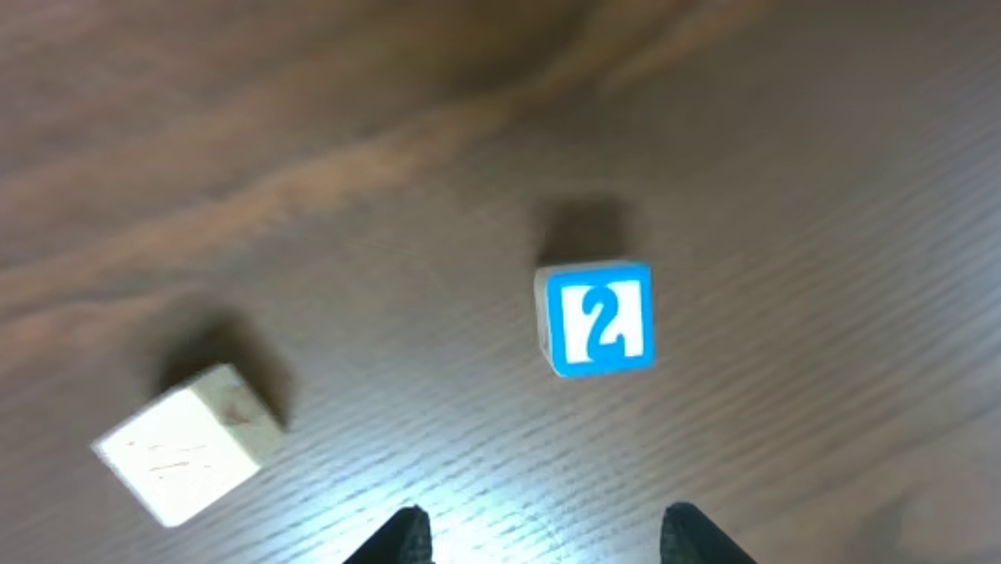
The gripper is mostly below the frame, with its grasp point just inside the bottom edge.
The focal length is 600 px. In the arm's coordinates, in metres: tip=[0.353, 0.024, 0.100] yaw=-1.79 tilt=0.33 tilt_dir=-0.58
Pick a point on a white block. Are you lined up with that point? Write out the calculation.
White block: at (193, 446)
Going straight down, the gripper lands at: (501, 398)
Gap right in the image ≈ -0.085 m
Gap up in the image ≈ -0.005 m
Image right, in the arm's axes = (cos(yaw), sin(yaw)) = (cos(-1.79), sin(-1.79)) = (-0.217, -0.976)
Image up, in the arm's axes = (-sin(yaw), cos(yaw)) = (0.976, -0.217)
Move = gap right · image right + gap up · image up = -0.085 · (-0.217, -0.976) + (-0.005) · (0.976, -0.217) = (0.014, 0.084) m
Goal = tip + move = (0.353, 0.024) + (0.014, 0.084) = (0.367, 0.108) m
Distance to move = √(0.014² + 0.084²) = 0.085 m
Lined up (within 0.02 m)? 0.085 ≥ 0.02, so no
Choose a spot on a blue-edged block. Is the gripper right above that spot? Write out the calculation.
Blue-edged block: at (592, 295)
Going straight down, the gripper lands at: (501, 398)
Gap right in the image ≈ 0.024 m
Gap up in the image ≈ 0.036 m
Image right, in the arm's axes = (cos(yaw), sin(yaw)) = (cos(-1.79), sin(-1.79)) = (-0.217, -0.976)
Image up, in the arm's axes = (-sin(yaw), cos(yaw)) = (0.976, -0.217)
Move = gap right · image right + gap up · image up = 0.024 · (-0.217, -0.976) + 0.036 · (0.976, -0.217) = (0.030, -0.031) m
Goal = tip + move = (0.353, 0.024) + (0.030, -0.031) = (0.383, -0.007) m
Distance to move = √(0.030² + (-0.031)²) = 0.043 m
Lined up (within 0.02 m)? 0.043 ≥ 0.02, so no
